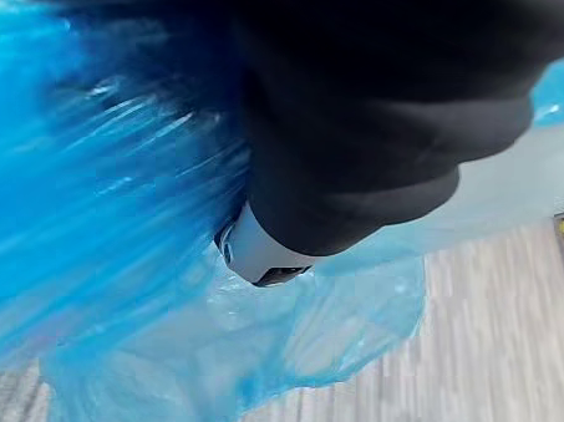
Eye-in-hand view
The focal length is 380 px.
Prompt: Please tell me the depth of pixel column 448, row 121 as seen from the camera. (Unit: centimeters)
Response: 7.5 centimeters.

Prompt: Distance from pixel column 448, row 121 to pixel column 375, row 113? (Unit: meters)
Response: 0.014 meters.

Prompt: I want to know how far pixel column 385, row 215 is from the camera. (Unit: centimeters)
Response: 10.0 centimeters.

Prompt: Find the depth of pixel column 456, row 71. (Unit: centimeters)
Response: 6.7 centimeters.

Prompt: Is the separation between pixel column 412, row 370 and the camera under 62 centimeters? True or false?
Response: False.

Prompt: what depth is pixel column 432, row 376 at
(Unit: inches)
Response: 48.6 inches.

